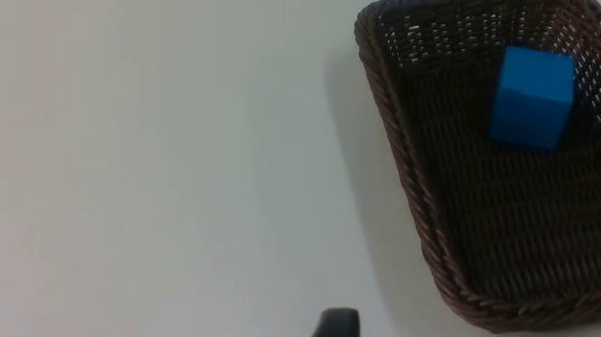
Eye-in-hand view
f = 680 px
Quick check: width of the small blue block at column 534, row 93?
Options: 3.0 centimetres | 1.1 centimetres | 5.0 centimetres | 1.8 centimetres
5.0 centimetres
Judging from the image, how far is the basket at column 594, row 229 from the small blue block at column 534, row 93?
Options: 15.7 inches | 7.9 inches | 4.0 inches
4.0 inches
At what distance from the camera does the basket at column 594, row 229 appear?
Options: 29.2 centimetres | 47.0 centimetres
47.0 centimetres
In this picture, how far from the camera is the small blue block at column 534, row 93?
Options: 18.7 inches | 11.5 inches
18.7 inches
